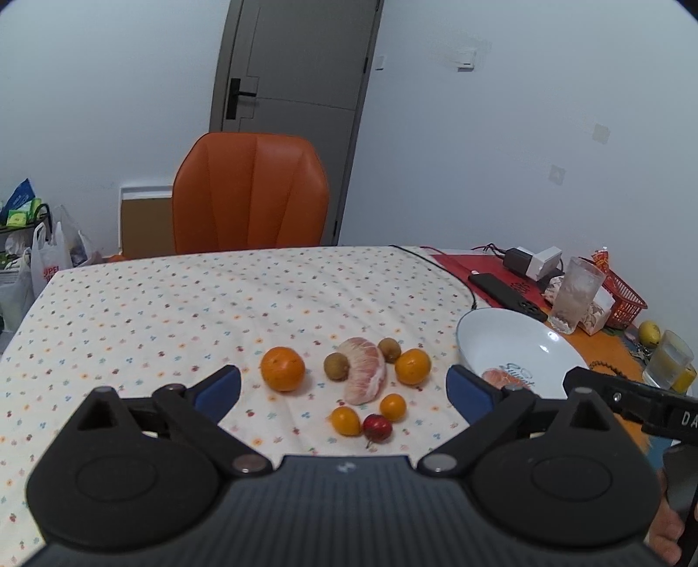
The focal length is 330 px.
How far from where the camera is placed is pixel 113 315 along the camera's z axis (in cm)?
33.3

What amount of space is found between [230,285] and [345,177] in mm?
1729

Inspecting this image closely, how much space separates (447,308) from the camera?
0.486 m

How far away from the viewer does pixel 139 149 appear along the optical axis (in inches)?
54.01

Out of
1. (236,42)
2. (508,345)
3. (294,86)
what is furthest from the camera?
(294,86)

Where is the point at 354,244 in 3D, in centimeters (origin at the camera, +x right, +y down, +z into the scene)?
(5.6, -29.1, 201.1)

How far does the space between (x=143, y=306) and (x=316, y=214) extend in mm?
668

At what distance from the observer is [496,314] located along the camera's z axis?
42.5cm

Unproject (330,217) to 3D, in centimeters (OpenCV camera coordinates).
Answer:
(-9.7, -48.6, 211.8)

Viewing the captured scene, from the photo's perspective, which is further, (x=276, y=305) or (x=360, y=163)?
(x=360, y=163)

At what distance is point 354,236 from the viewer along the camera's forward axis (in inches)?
78.98

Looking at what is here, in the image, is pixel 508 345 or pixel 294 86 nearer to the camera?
pixel 508 345

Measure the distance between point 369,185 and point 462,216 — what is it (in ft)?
2.450

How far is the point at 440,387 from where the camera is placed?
12.90 inches

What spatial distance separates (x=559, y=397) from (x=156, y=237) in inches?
72.66

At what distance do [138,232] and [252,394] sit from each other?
165.2cm

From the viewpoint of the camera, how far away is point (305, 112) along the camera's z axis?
5.464 ft

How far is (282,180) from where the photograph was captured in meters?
0.956

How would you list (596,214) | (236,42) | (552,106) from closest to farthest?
1. (596,214)
2. (552,106)
3. (236,42)

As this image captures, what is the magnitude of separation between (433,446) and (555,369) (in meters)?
0.235

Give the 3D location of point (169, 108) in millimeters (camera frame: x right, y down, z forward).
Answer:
(-933, -969, 1334)

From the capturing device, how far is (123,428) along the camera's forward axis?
6.2 centimetres
